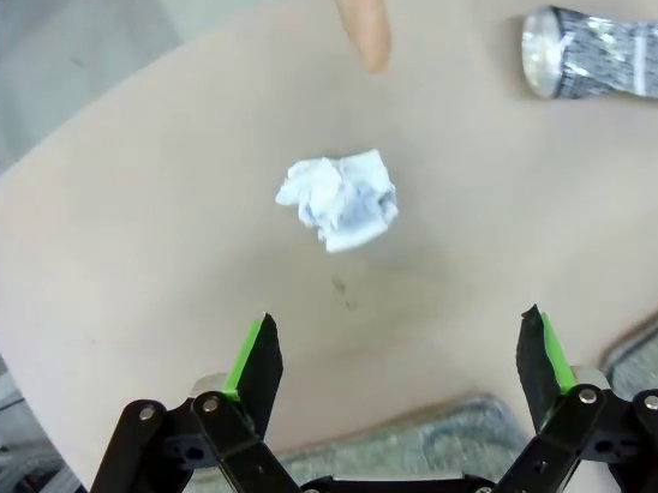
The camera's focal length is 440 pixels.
The wad has a width of 54 mm.
The distance between the lens and the can is 186 mm.
